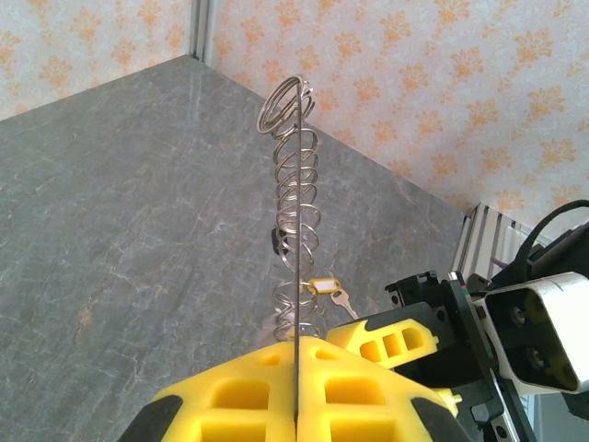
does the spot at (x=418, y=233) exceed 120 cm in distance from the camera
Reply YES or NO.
NO
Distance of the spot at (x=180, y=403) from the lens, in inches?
2.4 in
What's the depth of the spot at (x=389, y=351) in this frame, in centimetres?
18.5 cm
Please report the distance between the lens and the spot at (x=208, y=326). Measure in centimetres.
42.6 cm
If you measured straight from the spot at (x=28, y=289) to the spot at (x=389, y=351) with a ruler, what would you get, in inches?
15.8 in
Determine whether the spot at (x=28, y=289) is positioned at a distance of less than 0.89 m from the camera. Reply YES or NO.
YES
